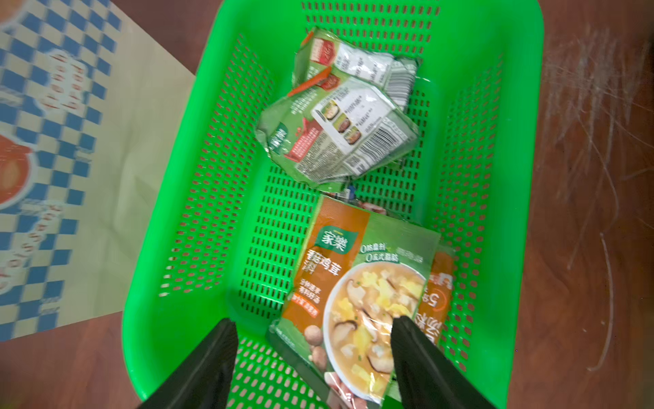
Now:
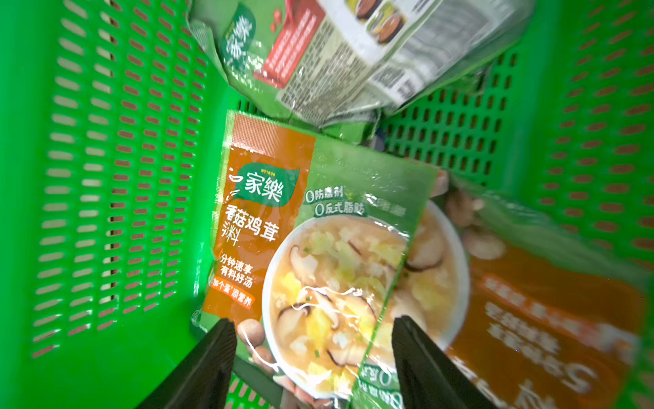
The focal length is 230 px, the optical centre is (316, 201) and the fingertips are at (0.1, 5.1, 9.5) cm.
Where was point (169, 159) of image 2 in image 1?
[233, 190]
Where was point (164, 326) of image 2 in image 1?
[210, 304]
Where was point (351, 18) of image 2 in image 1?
[335, 131]
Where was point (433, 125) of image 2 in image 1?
[380, 185]
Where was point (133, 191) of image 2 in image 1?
[215, 210]
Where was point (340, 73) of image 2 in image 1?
[330, 156]
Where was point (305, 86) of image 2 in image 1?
[311, 161]
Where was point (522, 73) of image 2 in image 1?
[423, 162]
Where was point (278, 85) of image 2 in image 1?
[296, 160]
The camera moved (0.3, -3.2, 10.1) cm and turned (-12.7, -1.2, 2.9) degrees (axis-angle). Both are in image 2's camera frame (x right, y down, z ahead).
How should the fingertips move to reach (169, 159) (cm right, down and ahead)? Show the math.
Same point in image 1: (233, 190)
Lens distortion: small
Without the rotation = (233, 190) rotated by (12.7, 1.2, -2.9) degrees = (234, 142)
Disparity in x = 234 - 169 = 65 px
Pixels from centre = 234 - 316 = -82 px
Depth = (focal length × move right - pixels from centre × move ahead) / disparity = (230 × 0.3 - (-82) × 10.1) / 65 = (69 - (-828.2)) / 65 = 897.2 / 65 = 13.8 cm
Right of the camera ≈ -8.8 cm
Down from the camera ≈ -2.3 cm
From the fingertips = (right, down, depth) - fingertips = (-8.8, -2.3, 13.8) - (0.1, 5.1, 9.5) = (-8.9, -7.4, 4.3) cm
Is that point where the fingertips would close? no
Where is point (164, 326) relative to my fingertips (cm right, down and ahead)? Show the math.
Same point in image 1: (210, 304)
Lens distortion: small
Without the rotation = (210, 304) rotated by (12.7, 1.2, -2.9) degrees = (227, 251)
Disparity in y = 251 - 326 = -75 px
Pixels from centre = 251 - 201 = 50 px
Depth = (focal length × move down - pixels from centre × move ahead) / disparity = (230 × (-3.2) - 50 × 10.1) / (-75) = (-736 - 505) / (-75) = -1241 / (-75) = 16.5 cm
Right of the camera ≈ -10.9 cm
Down from the camera ≈ 8.4 cm
From the fingertips = (right, down, depth) - fingertips = (-10.9, 8.4, 16.5) - (0.1, 5.1, 9.5) = (-11.0, 3.3, 7.0) cm
Is that point where the fingertips would close? no
